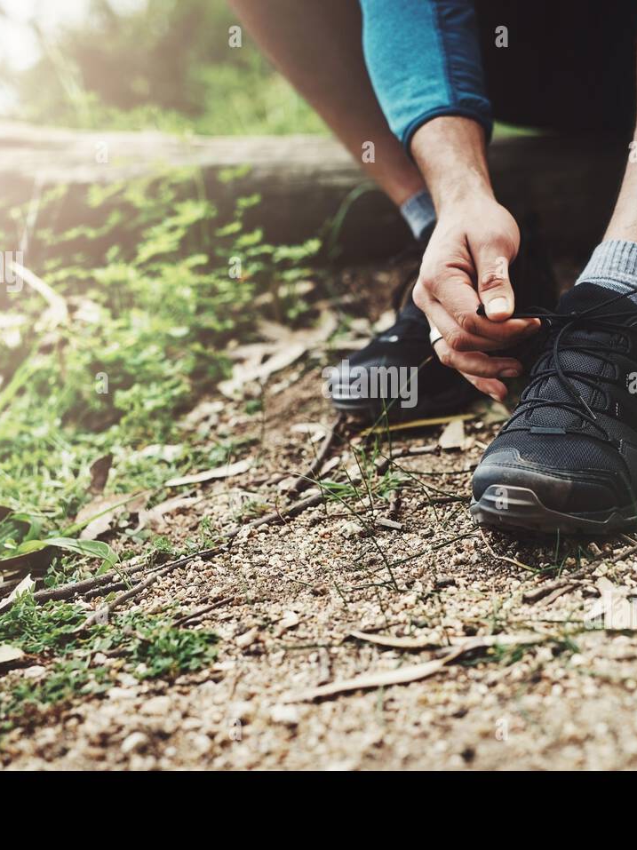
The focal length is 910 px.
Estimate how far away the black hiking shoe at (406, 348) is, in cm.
73.4
